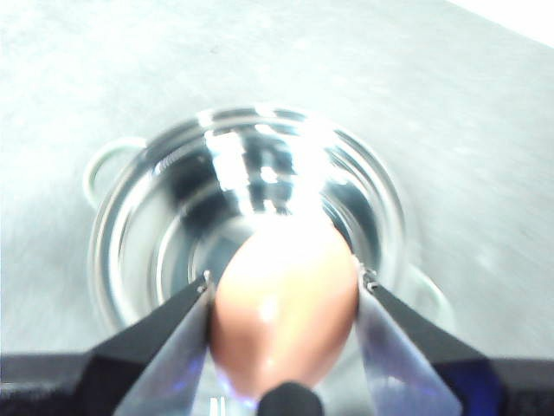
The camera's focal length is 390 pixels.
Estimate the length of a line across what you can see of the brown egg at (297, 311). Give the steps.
Physical size ≈ 4.1 cm
Endpoints: (215, 300), (353, 319)
Size in pixels = sqrt((353 - 215)^2 + (319 - 300)^2) = 139 px
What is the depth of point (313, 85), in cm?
51.9
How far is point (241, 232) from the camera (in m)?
0.396
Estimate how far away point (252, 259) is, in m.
0.117
